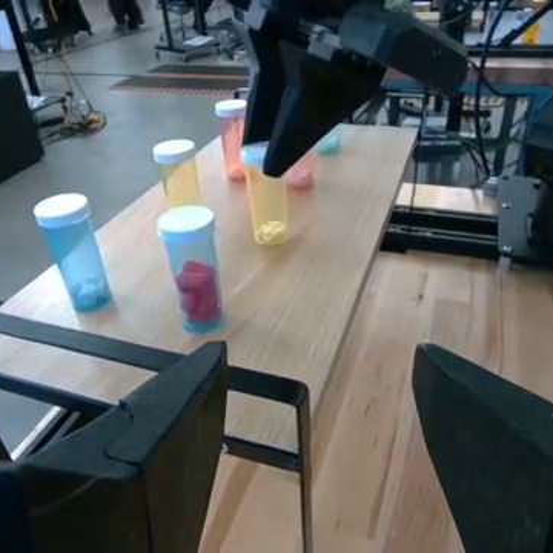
The blue-filled bottle at (74,252) — left of the gripper or not? Yes or no?
Yes
Is the yellow bottle at (268,208) right of the gripper or left of it?
left
Would moving the gripper 4 inches in its pointing direction leave it still before the yellow bottle at (268,208)? Yes or no?
Yes
What's the approach-axis offset to the blue-filled bottle at (74,252) from the fingertips (inches)? No need to be exact.
6
